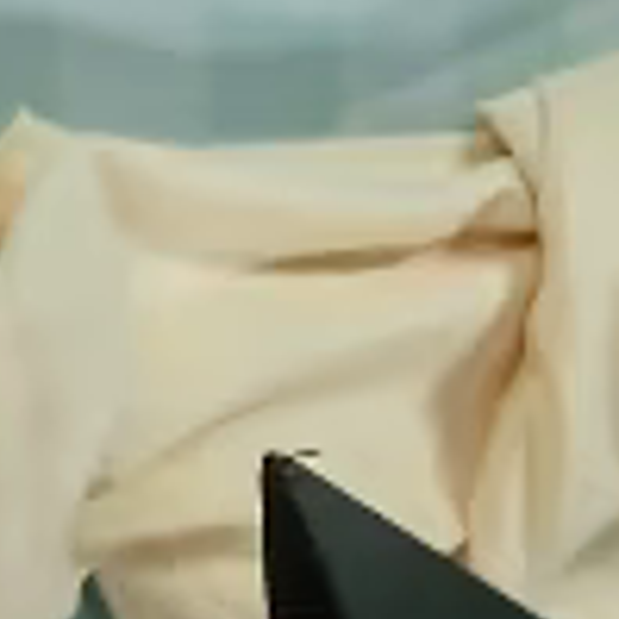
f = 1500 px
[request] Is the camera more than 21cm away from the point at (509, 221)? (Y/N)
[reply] Y
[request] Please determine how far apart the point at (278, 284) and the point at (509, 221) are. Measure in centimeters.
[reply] about 6.7cm
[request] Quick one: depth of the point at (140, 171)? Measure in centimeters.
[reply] about 31.4cm
